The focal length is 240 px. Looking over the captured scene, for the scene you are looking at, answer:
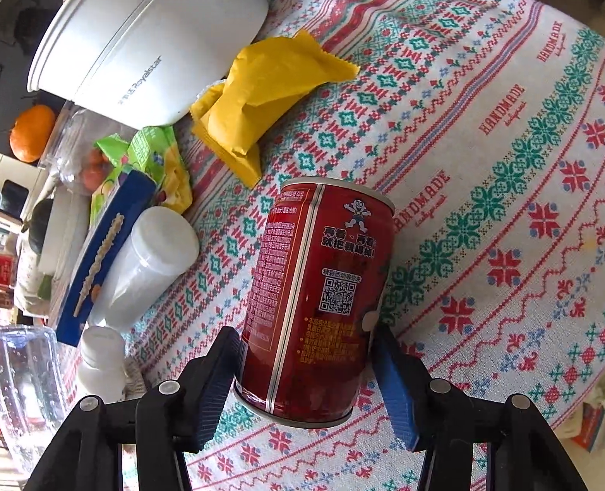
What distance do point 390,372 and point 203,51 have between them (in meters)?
0.253

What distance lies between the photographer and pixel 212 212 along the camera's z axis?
0.618 ft

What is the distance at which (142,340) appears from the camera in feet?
0.708

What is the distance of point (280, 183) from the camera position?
159 millimetres

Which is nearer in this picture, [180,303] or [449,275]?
[449,275]

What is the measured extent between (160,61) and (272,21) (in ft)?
0.477

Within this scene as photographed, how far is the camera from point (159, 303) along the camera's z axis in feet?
0.684

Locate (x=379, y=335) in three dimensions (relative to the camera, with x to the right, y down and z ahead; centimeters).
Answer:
(3.0, 3.6, 9.7)

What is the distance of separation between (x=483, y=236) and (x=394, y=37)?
0.150 meters

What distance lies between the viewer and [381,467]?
0.308 ft

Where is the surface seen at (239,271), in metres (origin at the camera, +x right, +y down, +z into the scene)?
(-0.040, 0.017, 0.164)

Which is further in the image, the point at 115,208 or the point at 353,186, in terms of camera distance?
the point at 115,208

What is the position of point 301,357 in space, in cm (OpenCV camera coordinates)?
(0.0, 3.8, 8.3)

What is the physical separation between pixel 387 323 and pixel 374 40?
0.188 meters

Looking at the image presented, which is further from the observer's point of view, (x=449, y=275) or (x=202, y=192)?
(x=202, y=192)

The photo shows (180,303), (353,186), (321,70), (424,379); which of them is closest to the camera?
(424,379)

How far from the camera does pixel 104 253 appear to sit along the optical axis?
0.521 ft

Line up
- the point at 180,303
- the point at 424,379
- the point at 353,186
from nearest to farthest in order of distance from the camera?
the point at 424,379 → the point at 353,186 → the point at 180,303

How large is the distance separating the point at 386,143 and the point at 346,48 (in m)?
0.096

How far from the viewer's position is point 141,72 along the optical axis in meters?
0.150

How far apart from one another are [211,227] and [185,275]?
0.149 ft

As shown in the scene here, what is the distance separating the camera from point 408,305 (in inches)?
4.27

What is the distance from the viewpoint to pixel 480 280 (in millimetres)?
94
